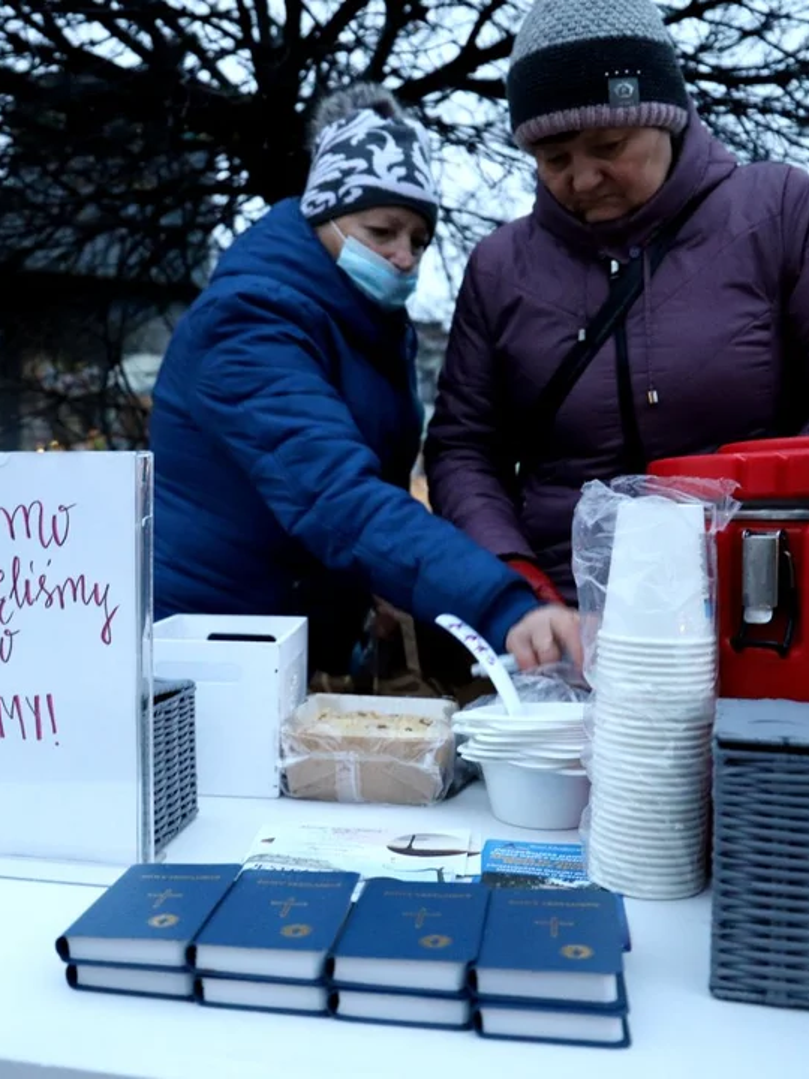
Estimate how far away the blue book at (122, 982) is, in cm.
76.2
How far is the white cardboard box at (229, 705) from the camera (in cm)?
124.8
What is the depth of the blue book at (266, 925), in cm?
74.5
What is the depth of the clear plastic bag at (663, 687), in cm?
89.9
